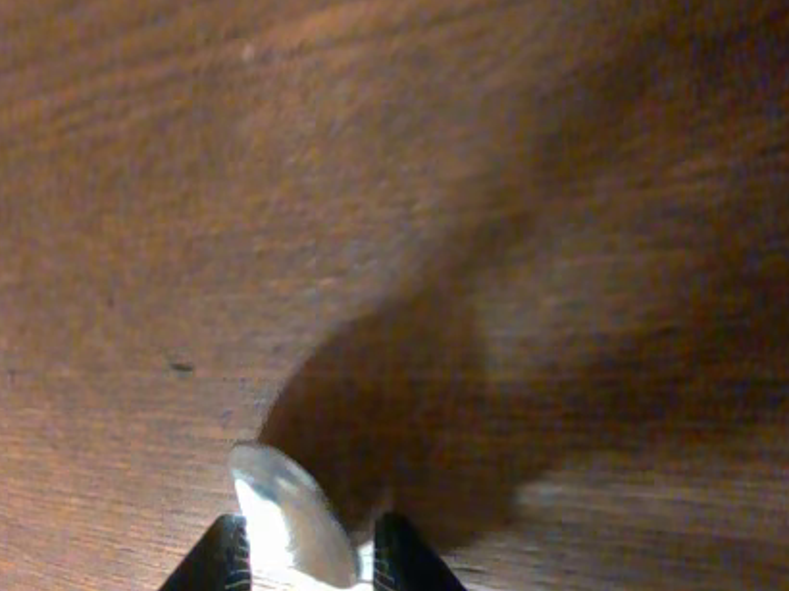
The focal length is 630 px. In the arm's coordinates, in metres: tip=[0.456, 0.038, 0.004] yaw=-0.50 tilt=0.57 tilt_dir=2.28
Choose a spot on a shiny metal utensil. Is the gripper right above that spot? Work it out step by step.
Shiny metal utensil: at (287, 507)
Where the gripper would land: (327, 529)
Offset right in the image ≈ -0.007 m
Offset up in the image ≈ 0.002 m
Image right, in the arm's axes = (cos(yaw), sin(yaw)) = (cos(-0.50), sin(-0.50)) = (0.878, -0.479)
Image up, in the arm's axes = (-sin(yaw), cos(yaw)) = (0.479, 0.878)
Move = offset right × image right + offset up × image up = -0.007 × (0.878, -0.479) + 0.002 × (0.479, 0.878) = (-0.005, 0.005) m
New position = tip + move = (0.456, 0.038) + (-0.005, 0.005) = (0.451, 0.043) m
Distance to move = √((-0.005)² + 0.005²) = 0.007 m
Lined up (within 0.02 m)? 0.007 < 0.02, so yes
